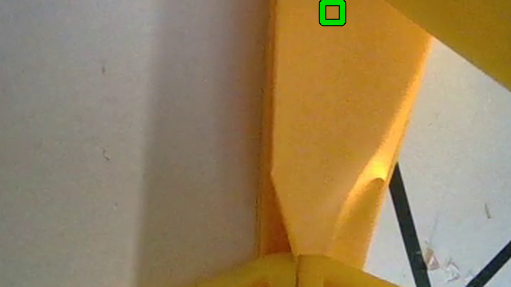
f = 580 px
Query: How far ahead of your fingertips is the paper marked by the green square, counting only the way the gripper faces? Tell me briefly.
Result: Roughly 2.0 centimetres.
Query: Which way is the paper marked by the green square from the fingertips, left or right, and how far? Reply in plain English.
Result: For the paper marked by the green square: 0.6 centimetres right.
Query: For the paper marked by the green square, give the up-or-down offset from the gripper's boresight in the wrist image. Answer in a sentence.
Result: Jog 3.9 centimetres up.
